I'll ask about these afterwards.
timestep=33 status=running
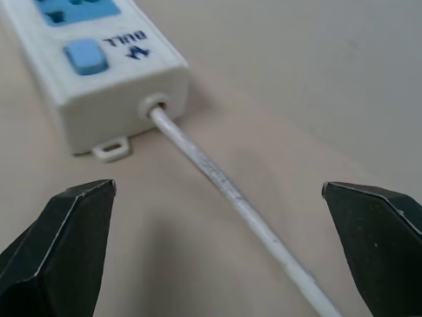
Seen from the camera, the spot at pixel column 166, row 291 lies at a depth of 124mm.
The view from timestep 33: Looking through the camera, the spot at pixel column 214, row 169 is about 145mm away.
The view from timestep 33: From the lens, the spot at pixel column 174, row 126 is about 151mm away.
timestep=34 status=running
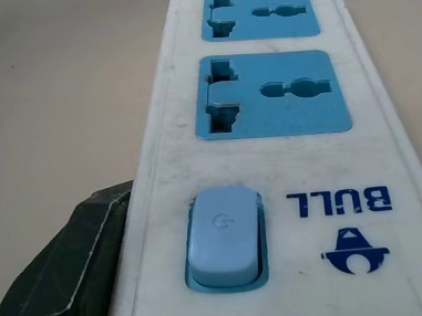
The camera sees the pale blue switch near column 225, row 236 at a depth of 67mm.
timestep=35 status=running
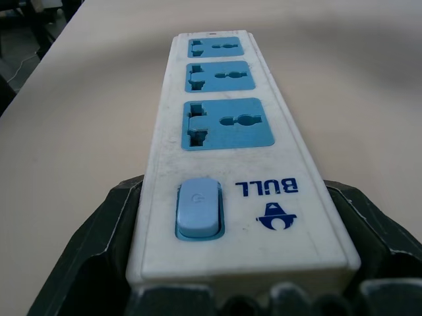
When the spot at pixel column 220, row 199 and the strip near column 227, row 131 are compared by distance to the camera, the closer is the spot at pixel column 220, row 199.
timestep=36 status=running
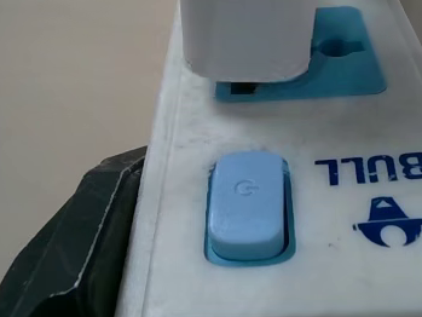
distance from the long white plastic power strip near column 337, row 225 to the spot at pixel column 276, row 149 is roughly 17mm
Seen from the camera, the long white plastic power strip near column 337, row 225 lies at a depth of 68mm.
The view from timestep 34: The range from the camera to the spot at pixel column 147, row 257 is 69mm.
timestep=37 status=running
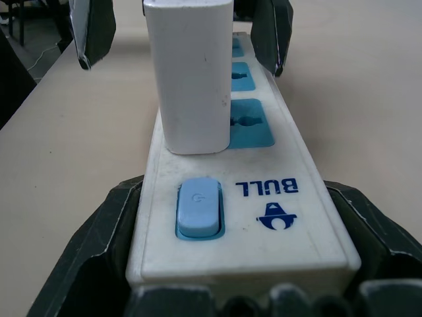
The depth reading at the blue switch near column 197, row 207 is 69mm.
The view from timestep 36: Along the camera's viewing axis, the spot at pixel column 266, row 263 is 66mm out.
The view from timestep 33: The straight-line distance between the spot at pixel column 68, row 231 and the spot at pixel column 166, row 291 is 68mm.
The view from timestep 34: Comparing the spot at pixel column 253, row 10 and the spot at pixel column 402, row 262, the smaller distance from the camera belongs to the spot at pixel column 402, row 262.
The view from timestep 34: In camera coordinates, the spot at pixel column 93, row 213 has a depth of 77mm.
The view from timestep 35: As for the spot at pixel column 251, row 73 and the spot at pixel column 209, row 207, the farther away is the spot at pixel column 251, row 73.
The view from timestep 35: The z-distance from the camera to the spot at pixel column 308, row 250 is 61mm.
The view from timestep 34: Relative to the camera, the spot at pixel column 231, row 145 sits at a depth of 86mm.
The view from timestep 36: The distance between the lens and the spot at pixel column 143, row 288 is 65mm.
